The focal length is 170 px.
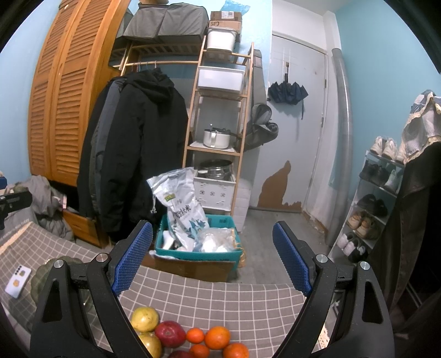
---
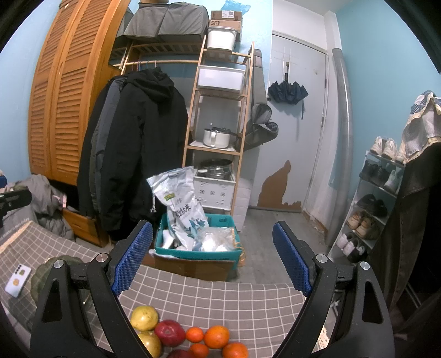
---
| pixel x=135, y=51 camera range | 32.1in |
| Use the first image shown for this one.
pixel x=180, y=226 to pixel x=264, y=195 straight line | 50.8in |
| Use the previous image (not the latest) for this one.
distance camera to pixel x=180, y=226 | 27.3in |
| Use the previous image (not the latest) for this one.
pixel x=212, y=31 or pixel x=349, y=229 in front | pixel x=212, y=31 |
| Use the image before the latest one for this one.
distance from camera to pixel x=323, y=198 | 60.0in |
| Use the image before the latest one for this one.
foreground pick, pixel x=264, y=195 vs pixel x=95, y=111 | pixel x=95, y=111 |
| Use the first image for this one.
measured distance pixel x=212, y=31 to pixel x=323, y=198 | 70.2in |
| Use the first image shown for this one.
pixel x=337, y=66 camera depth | 43.3in |
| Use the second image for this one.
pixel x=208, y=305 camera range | 14.8in |
